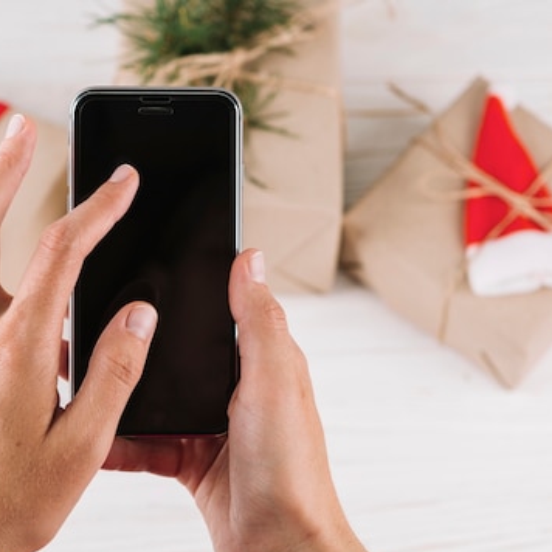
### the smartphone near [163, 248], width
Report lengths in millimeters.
59 millimeters.

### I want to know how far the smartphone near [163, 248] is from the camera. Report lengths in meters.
0.516 meters.

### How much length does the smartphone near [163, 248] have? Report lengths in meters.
0.140 meters.

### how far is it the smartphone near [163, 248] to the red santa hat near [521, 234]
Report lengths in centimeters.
18.4 centimeters.

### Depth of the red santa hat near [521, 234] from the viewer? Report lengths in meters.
0.593 meters.

